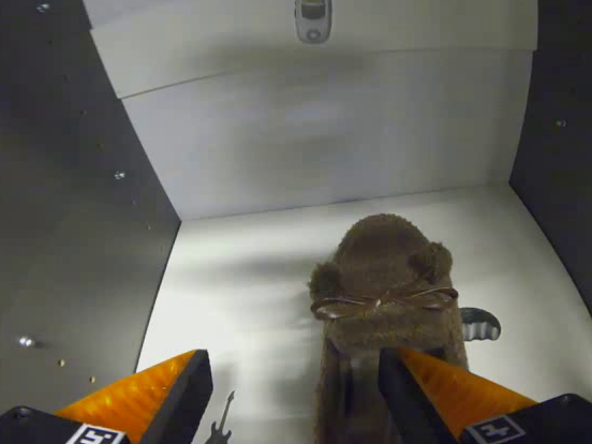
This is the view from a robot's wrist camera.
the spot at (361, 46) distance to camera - 9in
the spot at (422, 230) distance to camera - 11in
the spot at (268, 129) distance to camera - 11in
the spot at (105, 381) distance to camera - 7in
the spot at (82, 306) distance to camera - 7in
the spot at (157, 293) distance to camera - 11in
